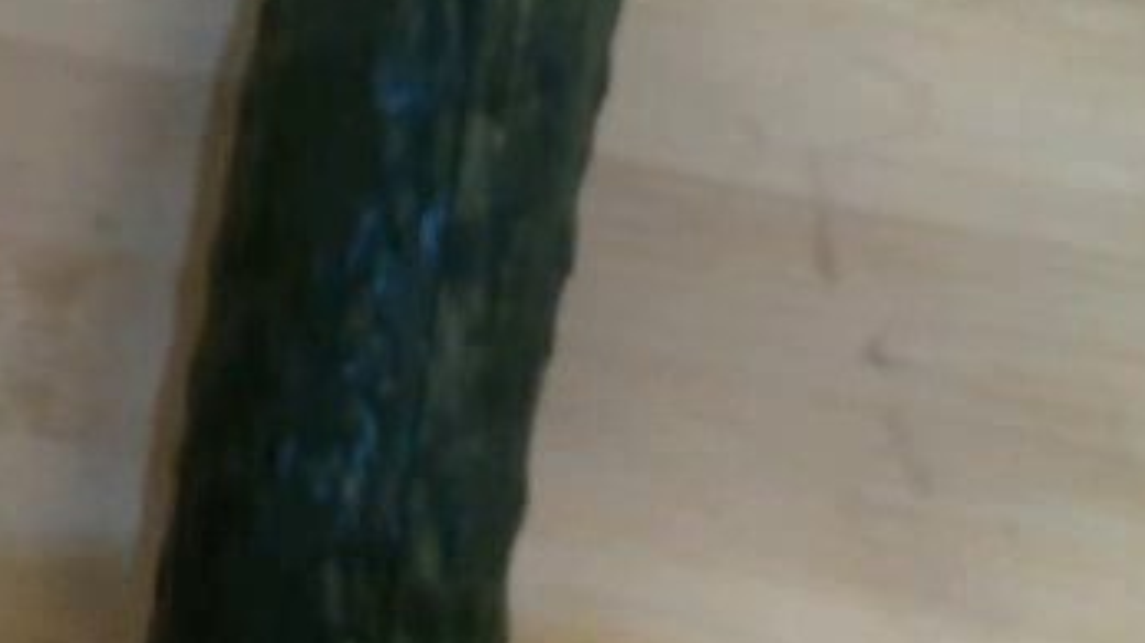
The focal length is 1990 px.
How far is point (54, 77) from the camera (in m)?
0.253
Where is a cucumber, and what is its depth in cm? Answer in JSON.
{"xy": [440, 11], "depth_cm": 20.5}
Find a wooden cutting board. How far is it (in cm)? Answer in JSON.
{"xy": [961, 519], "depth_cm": 24.7}
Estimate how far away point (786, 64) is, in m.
0.255
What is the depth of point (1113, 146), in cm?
25.4
